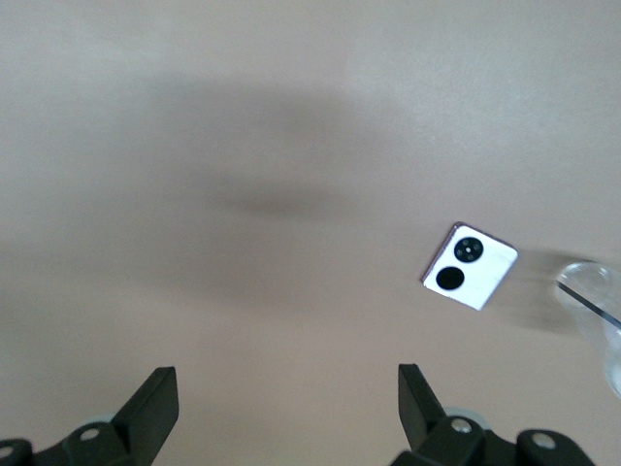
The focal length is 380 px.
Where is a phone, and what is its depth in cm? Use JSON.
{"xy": [473, 261], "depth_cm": 43.4}
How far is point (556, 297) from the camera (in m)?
0.439
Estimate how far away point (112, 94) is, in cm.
44.3
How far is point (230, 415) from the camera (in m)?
0.577
